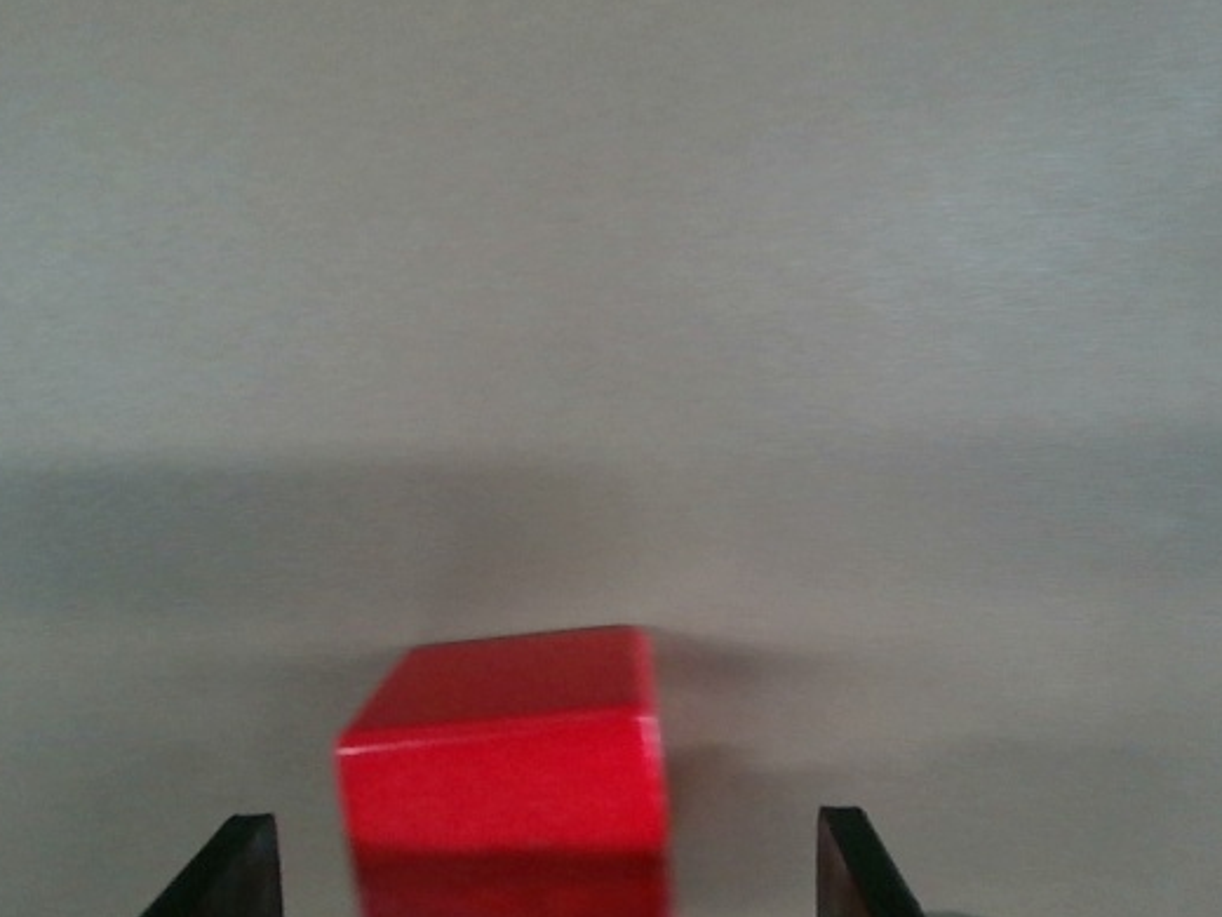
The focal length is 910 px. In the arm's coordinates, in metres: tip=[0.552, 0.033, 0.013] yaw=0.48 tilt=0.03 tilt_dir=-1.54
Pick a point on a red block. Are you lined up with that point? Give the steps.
Red block: at (513, 819)
Spot straight below the gripper: (554, 829)
Gap right in the image: about -0.005 m
Gap up in the image: about 0.013 m
Image right, in the arm's axes = (cos(yaw), sin(yaw)) = (cos(0.48), sin(0.48)) = (0.887, 0.462)
Image up, in the arm's axes = (-sin(yaw), cos(yaw)) = (-0.462, 0.887)
Move = gap right * image right + gap up * image up = -0.005 * (0.887, 0.462) + 0.013 * (-0.462, 0.887) = (-0.010, 0.009) m
New position = tip + move = (0.552, 0.033) + (-0.010, 0.009) = (0.542, 0.042) m
Length of the move = sqrt((-0.010)^2 + 0.009^2) = 0.013 m
Lined up (within 0.02 m)? 0.013 < 0.02, so yes
